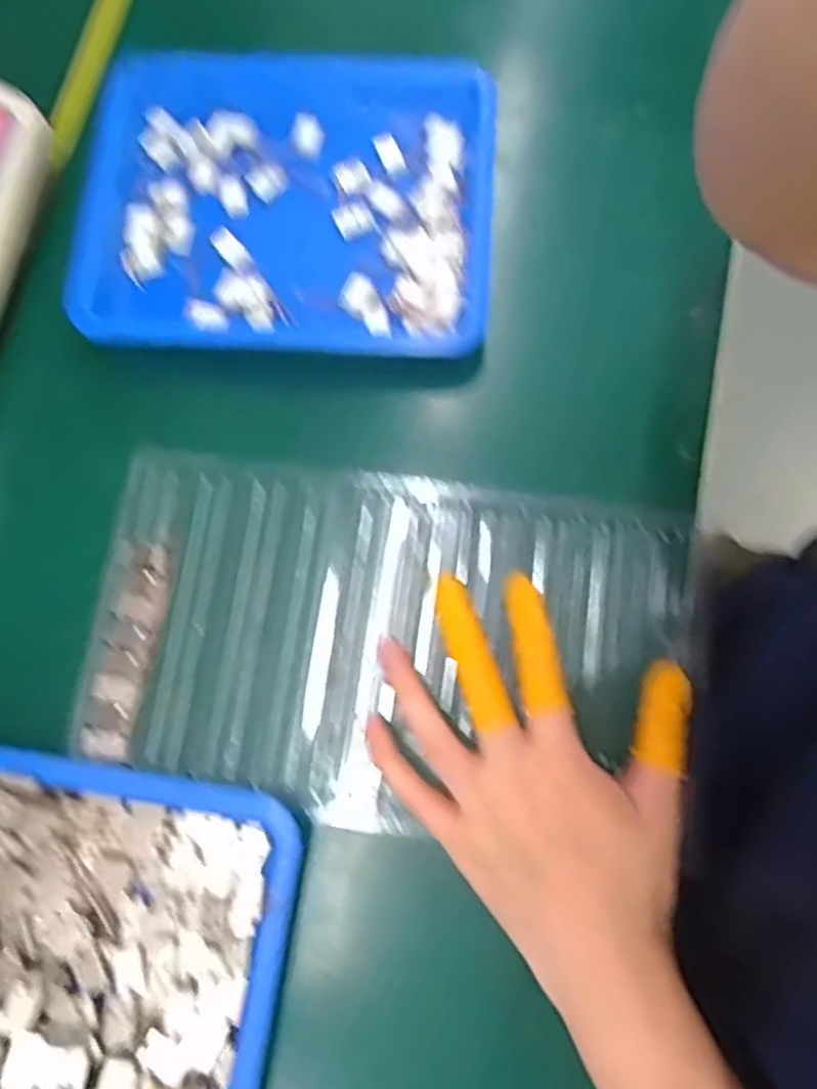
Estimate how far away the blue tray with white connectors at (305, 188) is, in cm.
40.1
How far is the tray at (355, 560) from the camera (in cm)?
35.5
